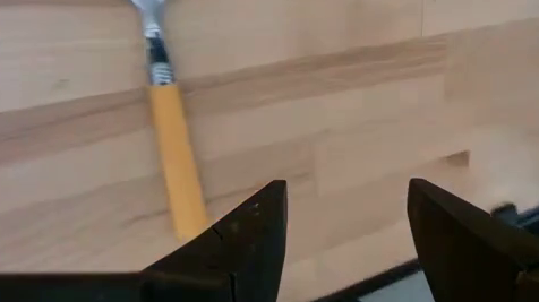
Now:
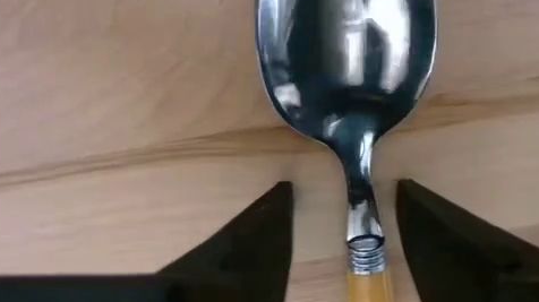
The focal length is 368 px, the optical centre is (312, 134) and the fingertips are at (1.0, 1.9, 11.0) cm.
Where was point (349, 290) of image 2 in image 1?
[149, 101]
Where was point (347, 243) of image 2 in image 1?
[146, 64]
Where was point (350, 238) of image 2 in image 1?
[149, 63]
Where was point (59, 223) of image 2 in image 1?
out of view
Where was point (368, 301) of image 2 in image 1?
[164, 108]
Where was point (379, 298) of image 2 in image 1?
[172, 105]
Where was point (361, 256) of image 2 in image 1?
[158, 72]
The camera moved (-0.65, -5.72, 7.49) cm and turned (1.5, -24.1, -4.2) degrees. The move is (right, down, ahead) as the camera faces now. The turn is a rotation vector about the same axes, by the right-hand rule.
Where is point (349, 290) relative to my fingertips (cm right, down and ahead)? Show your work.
Match in image 1: (149, 101)
Lens distortion: small
Without the rotation = (149, 101) rotated by (-1.5, 24.1, 4.2) degrees = (316, 108)
Shift in y = 108 - 290 = -182 px
Pixels from centre = 108 - 134 = -26 px
Depth = (focal length * move down - pixels from centre * move ahead) / shift = (368 * (-5.72) - (-26) * 7.49) / (-182) = (-2104.96 - (-194.74)) / (-182) = -1910.22 / (-182) = 10.5 cm
Right of the camera = (x - centre x) * depth / focal length = (349 - 312) * 10.5 / 368 = 1.1 cm
Down from the camera = (y - centre y) * depth / focal length = (290 - 134) * 10.5 / 368 = 4.5 cm
Offset = (right, down, depth) - fingertips = (1.1, 4.5, 10.5) - (1.0, 1.9, 11.0) = (0.1, 2.6, -0.5) cm
Would closing now pinch that exact spot? no
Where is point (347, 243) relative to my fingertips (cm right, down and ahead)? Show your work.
Match in image 1: (146, 64)
Lens distortion: small
Without the rotation = (146, 64) rotated by (-1.5, 24.1, 4.2) degrees = (316, 74)
Shift in y = 74 - 243 = -169 px
Pixels from centre = 74 - 134 = -60 px
Depth = (focal length * move down - pixels from centre * move ahead) / shift = (368 * (-5.72) - (-60) * 7.49) / (-169) = (-2104.96 - (-449.4)) / (-169) = -1655.56 / (-169) = 9.8 cm
Right of the camera = (x - centre x) * depth / focal length = (347 - 312) * 9.8 / 368 = 0.9 cm
Down from the camera = (y - centre y) * depth / focal length = (243 - 134) * 9.8 / 368 = 2.9 cm
Offset = (right, down, depth) - fingertips = (0.9, 2.9, 9.8) - (1.0, 1.9, 11.0) = (-0.1, 1.0, -1.2) cm
Would closing now pinch that exact spot? yes
